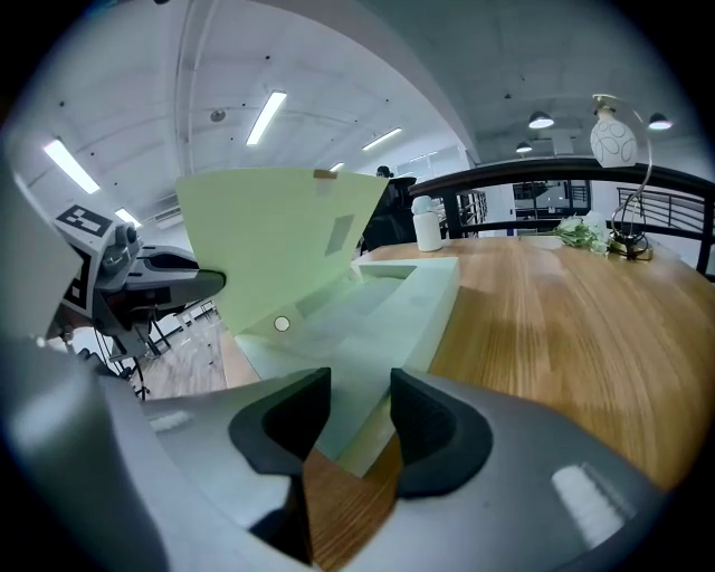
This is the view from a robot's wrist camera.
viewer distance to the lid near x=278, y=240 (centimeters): 20.7
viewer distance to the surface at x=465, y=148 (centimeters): 335.0
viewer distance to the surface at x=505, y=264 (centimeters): 30.9
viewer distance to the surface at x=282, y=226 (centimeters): 19.7
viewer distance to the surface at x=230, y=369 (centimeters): 24.8
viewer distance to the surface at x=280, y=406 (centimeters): 6.0
